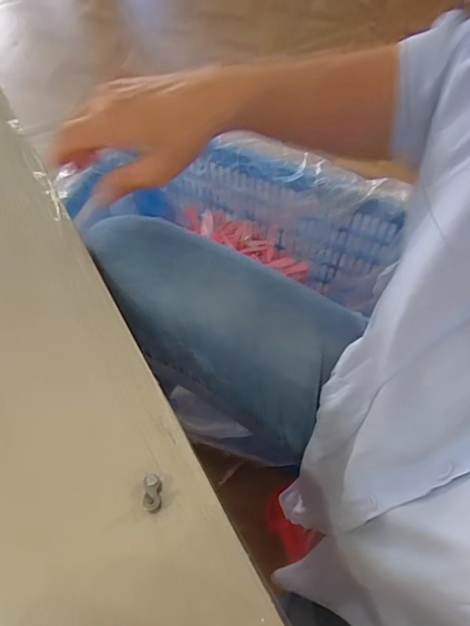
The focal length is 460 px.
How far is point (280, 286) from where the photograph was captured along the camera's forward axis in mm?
456

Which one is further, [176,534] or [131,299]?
[131,299]

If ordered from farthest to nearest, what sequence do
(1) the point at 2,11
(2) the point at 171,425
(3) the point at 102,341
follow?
(1) the point at 2,11, (3) the point at 102,341, (2) the point at 171,425

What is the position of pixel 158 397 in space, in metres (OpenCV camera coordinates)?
(-0.057, 0.064, 0.335)

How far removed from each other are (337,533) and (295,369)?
6.14 inches

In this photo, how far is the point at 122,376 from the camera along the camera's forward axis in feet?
1.14

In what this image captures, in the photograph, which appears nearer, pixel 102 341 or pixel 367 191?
pixel 102 341

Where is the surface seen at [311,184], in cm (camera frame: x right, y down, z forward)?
(13.9, -22.7, 94.4)

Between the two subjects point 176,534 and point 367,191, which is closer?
point 176,534

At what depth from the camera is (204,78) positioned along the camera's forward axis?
0.35 metres

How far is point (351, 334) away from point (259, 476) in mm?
630

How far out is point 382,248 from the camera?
980mm

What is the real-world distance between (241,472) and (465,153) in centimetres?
80.8

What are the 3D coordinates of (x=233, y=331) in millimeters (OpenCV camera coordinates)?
(-2, 20, 428)

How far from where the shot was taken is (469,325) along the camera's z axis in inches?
9.94

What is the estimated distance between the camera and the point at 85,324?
0.38 meters

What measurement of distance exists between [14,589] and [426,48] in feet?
1.51

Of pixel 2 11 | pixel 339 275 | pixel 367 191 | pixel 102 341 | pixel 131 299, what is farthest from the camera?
pixel 2 11

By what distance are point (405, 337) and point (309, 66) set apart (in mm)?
218

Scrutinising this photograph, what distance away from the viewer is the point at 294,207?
98.2 cm

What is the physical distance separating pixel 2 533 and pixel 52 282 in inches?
7.97

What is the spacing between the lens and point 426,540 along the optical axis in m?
0.24

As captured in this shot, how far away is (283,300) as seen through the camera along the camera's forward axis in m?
0.45
